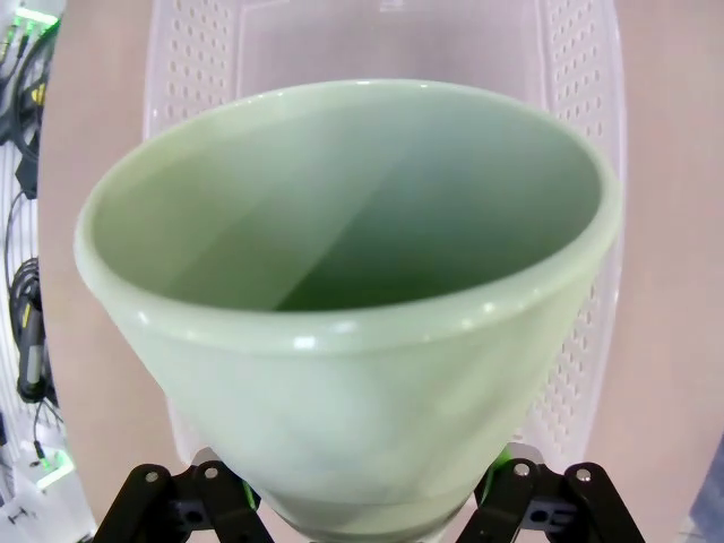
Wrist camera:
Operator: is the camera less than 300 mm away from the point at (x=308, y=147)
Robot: yes
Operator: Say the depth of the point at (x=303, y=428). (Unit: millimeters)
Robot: 65 mm
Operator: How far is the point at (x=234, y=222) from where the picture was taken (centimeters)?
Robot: 11.9 cm
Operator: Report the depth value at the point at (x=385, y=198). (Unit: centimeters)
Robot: 12.8 cm
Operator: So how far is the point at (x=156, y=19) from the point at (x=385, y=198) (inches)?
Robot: 5.9 in
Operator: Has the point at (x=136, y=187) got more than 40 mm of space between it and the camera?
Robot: yes
